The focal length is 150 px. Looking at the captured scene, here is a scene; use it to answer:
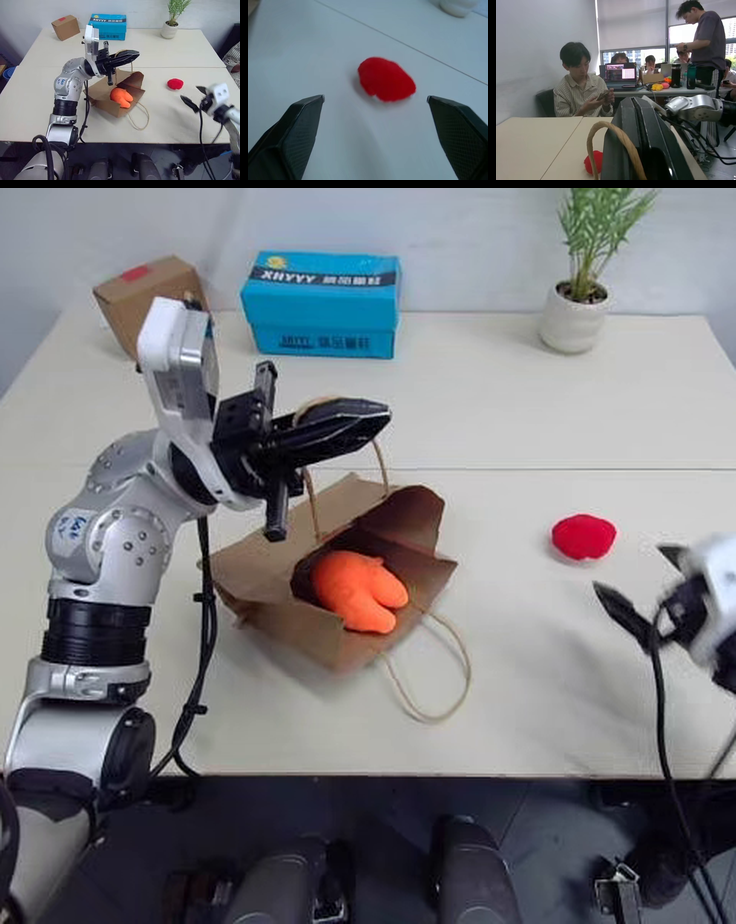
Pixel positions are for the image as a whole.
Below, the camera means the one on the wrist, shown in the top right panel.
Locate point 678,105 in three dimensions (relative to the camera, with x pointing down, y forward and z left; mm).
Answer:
(39, 387, -165)

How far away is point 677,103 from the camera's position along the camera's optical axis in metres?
0.40

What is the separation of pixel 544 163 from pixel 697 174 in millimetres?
415

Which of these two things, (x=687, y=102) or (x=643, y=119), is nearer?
(x=643, y=119)

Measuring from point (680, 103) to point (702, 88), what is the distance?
3.119 ft

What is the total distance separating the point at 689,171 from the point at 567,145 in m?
0.53

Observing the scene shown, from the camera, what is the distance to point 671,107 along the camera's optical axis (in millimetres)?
389

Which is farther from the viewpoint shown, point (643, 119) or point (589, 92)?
point (589, 92)

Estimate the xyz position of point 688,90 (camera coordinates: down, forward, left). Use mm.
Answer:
(-7, 1181, -590)

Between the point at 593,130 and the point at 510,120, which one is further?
the point at 510,120

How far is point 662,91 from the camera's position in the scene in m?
1.24

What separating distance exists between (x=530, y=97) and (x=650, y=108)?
1.11 meters

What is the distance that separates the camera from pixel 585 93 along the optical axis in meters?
1.02

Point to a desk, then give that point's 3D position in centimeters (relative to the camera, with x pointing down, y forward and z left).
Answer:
(661, 90), at (-0.7, 127.8, -39.4)

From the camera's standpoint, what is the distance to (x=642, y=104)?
3.08 inches

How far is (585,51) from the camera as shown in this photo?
93.6 centimetres

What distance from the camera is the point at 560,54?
3.036ft

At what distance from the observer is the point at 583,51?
92.5 cm
